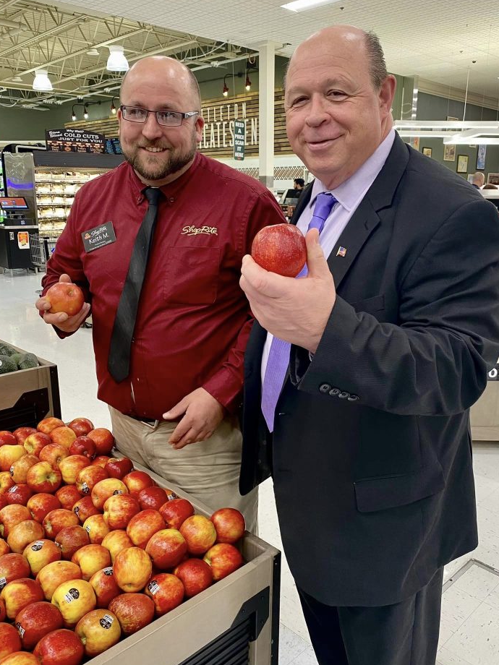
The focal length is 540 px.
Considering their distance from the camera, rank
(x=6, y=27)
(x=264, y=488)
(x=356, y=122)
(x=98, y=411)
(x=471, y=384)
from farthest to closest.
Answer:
(x=6, y=27) > (x=98, y=411) > (x=264, y=488) > (x=356, y=122) > (x=471, y=384)

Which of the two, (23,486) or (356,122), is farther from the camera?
(23,486)

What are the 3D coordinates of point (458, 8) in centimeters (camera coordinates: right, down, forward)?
(340, -528, 882)

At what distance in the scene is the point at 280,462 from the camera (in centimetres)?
135

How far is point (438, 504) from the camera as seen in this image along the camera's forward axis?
4.16 feet

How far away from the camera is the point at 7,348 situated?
285 cm

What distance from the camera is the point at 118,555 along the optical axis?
4.09 feet

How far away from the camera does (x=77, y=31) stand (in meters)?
14.1

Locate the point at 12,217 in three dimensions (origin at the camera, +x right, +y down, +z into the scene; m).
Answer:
(-4.88, -2.36, 11.26)

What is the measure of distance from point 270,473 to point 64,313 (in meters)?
0.89

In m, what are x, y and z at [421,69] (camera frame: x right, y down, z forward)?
(4.28, -6.54, 13.47)

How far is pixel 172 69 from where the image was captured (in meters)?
1.79

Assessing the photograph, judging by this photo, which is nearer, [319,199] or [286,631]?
[319,199]

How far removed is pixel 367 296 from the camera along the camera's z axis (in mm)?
1132

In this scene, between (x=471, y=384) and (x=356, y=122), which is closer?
(x=471, y=384)

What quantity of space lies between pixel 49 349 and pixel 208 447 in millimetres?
4706

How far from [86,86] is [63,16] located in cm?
692

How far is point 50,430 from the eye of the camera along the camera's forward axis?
1913mm

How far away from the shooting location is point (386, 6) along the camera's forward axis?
345 inches

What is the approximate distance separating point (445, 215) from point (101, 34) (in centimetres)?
1591

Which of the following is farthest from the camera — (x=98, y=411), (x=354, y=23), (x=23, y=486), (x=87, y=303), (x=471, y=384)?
(x=354, y=23)

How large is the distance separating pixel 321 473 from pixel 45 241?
11.3 metres

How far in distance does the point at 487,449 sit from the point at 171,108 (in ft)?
10.7
